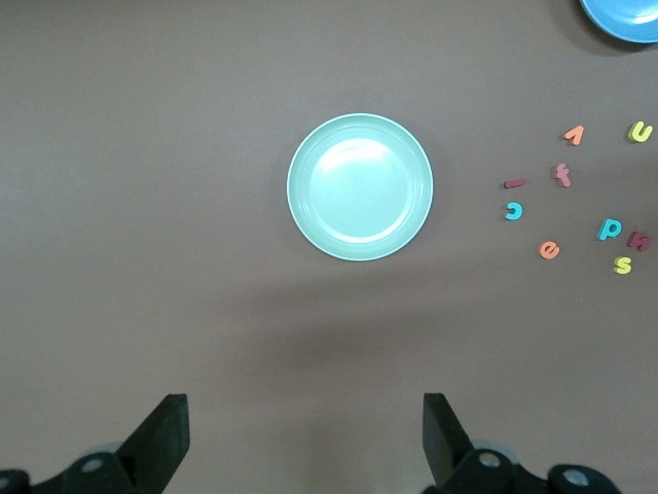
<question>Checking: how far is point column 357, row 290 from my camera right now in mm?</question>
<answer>roughly 586 millimetres</answer>
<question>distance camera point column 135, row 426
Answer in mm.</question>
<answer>roughly 625 millimetres</answer>
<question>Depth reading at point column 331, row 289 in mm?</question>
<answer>roughly 586 millimetres</answer>
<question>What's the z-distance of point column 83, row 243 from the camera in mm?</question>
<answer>roughly 580 millimetres</answer>
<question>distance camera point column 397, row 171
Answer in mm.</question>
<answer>roughly 551 millimetres</answer>
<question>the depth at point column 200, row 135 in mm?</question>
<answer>roughly 554 millimetres</answer>
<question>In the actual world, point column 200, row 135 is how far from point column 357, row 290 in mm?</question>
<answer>roughly 312 millimetres</answer>
